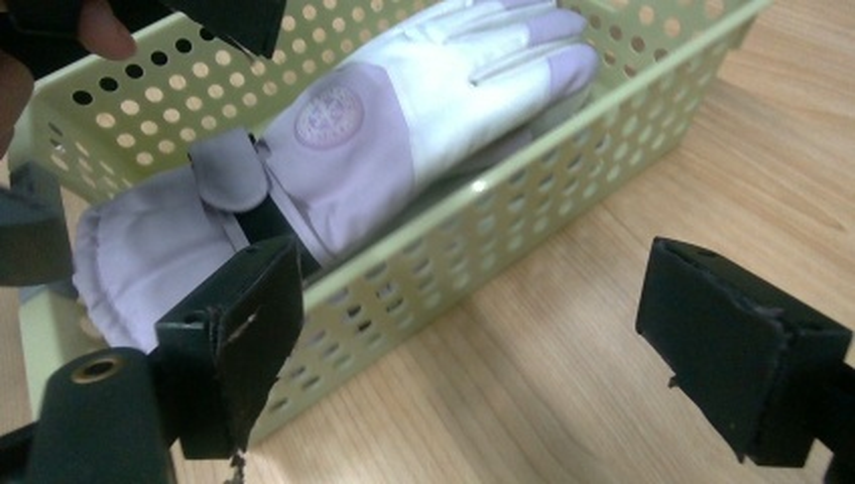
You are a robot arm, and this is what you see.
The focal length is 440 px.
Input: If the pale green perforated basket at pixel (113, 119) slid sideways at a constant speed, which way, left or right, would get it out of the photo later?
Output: right
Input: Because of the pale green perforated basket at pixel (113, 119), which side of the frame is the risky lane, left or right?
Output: left
